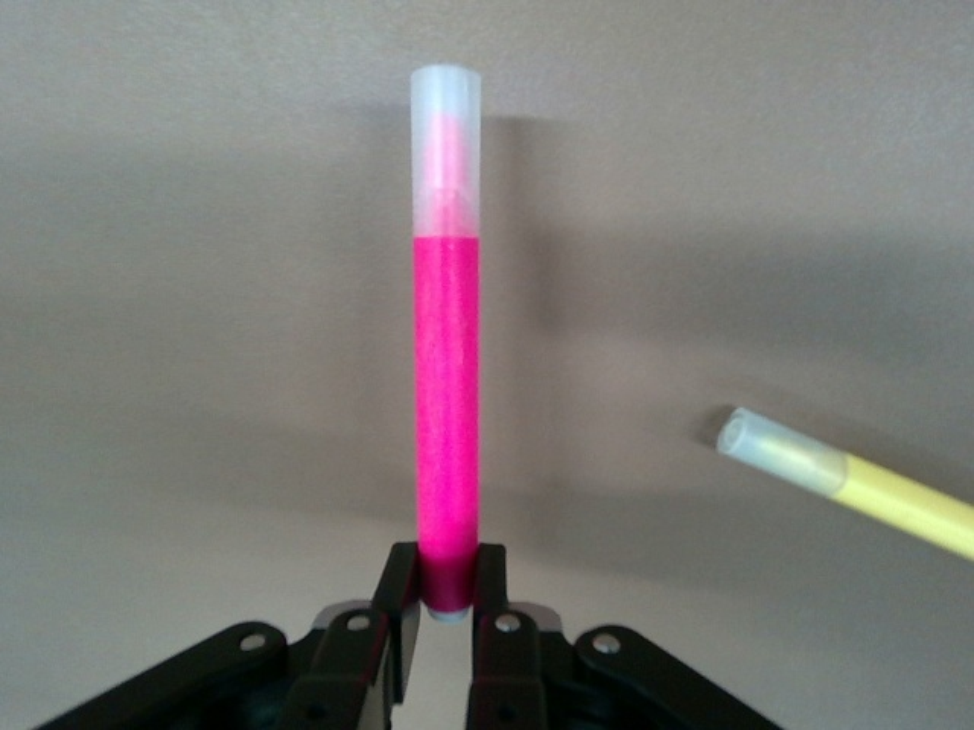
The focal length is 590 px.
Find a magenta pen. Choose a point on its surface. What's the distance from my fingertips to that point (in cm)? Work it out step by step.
Where the fingertips would meet: pixel (452, 581), depth: about 16.4 cm
Magenta pen: pixel (448, 335), depth: about 13.1 cm
Ahead = object depth - fingertip depth = 13.1 - 16.4 = -3.3 cm
Right of the fingertips: about 0.1 cm
Down from the fingertips: about -6.7 cm
Total distance = sqrt(ahead^2 + right^2 + down^2) = sqrt((-3.3)^2 + 0.1^2 + (-6.7)^2) = 7.5 cm
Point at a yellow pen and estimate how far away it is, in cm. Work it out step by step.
Pixel: (851, 484)
Opposite edges: (839, 504), (859, 458)
Span in pixels = sqrt((859 - 839)^2 + (504 - 458)^2) = 50 px
Actual span: about 1.5 cm
Distance = focal length * actual span / span in pixels = 590 * 1.5 / 50 = 17.7 cm
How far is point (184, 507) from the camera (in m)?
0.218
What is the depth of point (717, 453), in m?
0.188
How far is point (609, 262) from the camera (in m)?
0.171
